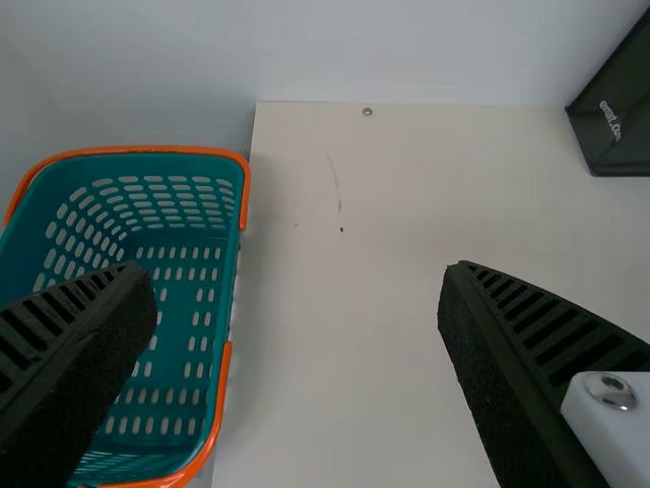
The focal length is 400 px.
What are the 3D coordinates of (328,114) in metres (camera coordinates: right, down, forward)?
(0.005, -0.185, 0.595)

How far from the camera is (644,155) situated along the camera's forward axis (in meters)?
0.51

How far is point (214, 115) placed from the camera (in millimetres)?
629

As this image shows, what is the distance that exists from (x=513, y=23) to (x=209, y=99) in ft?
1.42

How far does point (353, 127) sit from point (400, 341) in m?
0.31

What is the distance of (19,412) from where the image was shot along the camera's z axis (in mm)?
65

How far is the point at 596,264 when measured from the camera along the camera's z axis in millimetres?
485

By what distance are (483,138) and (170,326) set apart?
1.763 ft

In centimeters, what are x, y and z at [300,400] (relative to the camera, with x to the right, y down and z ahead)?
(-2.6, 16.8, 41.0)

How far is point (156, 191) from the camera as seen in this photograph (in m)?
0.56

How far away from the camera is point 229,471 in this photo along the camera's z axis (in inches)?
14.94

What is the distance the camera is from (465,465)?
1.257ft

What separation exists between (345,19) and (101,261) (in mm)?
478

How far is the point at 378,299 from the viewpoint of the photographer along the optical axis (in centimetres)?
46.1

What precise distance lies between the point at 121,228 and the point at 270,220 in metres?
0.26

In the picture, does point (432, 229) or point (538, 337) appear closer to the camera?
point (538, 337)

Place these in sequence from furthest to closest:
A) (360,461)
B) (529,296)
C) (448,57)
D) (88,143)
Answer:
(88,143) > (448,57) > (360,461) > (529,296)

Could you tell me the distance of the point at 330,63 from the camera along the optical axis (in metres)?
0.55

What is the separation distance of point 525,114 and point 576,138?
3.16 inches

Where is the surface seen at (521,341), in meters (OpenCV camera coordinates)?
(0.041, 0.021, 0.081)

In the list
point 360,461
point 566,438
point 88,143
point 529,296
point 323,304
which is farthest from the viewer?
point 88,143

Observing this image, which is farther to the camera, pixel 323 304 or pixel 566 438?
pixel 323 304

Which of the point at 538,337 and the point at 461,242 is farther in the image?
the point at 461,242
